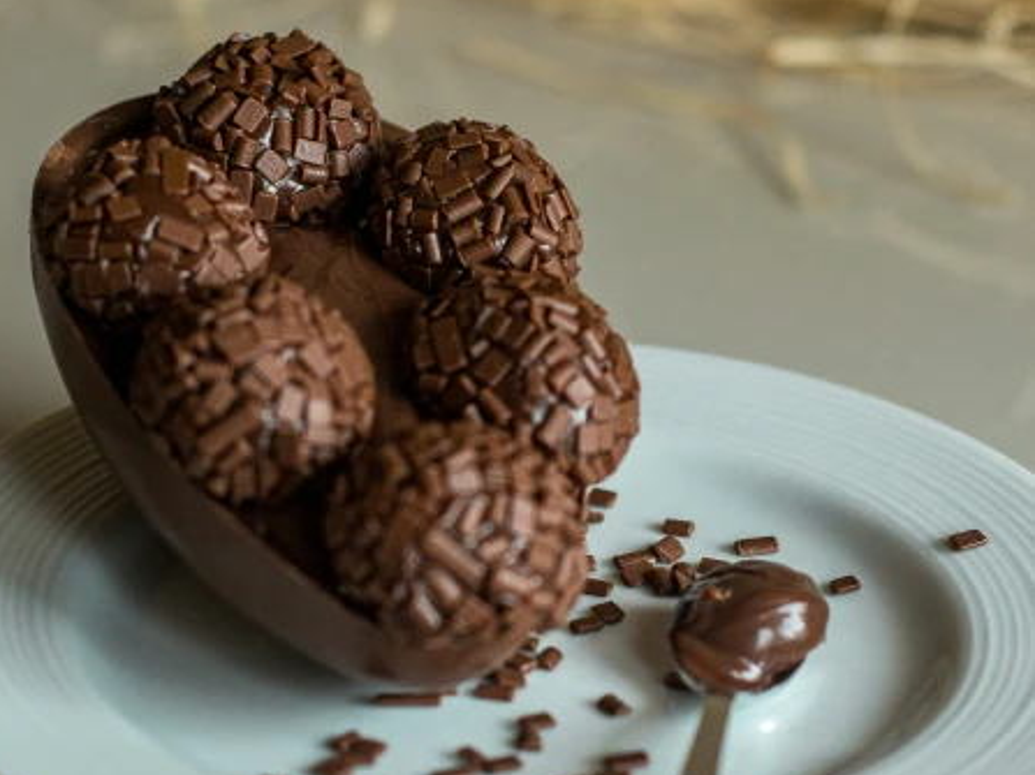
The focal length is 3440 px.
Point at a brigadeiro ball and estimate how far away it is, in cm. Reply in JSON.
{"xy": [457, 535], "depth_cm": 45.3}
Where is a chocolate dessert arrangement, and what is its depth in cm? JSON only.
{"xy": [339, 355], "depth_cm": 47.2}
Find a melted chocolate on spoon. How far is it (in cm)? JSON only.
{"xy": [746, 628], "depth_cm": 48.8}
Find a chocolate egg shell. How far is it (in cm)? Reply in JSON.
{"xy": [200, 519], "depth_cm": 46.7}
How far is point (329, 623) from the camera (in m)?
0.46
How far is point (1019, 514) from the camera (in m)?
0.52
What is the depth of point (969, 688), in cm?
48.1
